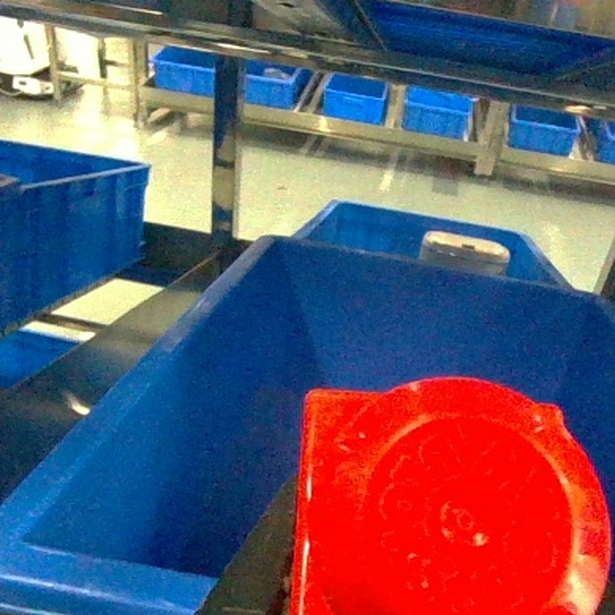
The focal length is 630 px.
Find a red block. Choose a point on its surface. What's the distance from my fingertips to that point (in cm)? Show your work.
Where the fingertips would meet: at (401, 497), depth ~ 10.1 cm
Red block: at (445, 533), depth ~ 6.4 cm
Ahead = object depth - fingertip depth = 6.4 - 10.1 = -3.7 cm
Right of the fingertips ~ 0.1 cm
Down from the fingertips ~ -0.5 cm
Distance = sqrt(ahead**2 + right**2 + down**2) = sqrt((-3.7)**2 + 0.1**2 + (-0.5)**2) = 3.7 cm
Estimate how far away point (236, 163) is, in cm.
101.9
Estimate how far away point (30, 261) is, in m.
0.779
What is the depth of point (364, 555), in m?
0.064
